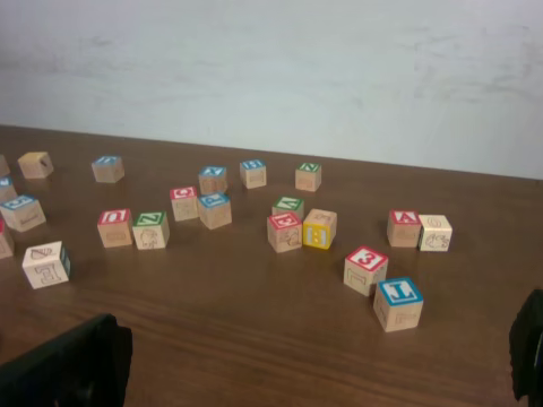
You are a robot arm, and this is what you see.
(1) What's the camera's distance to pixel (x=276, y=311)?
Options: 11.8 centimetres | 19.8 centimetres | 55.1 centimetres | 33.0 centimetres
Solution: 33.0 centimetres
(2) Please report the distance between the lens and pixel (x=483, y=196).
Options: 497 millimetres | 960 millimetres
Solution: 497 millimetres
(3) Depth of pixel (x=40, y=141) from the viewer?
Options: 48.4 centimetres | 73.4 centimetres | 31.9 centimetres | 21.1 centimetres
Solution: 73.4 centimetres
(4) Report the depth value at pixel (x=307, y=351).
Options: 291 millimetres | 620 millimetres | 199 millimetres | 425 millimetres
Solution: 291 millimetres
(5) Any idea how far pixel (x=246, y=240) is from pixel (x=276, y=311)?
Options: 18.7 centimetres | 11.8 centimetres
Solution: 11.8 centimetres
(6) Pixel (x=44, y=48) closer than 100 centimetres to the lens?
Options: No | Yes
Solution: Yes
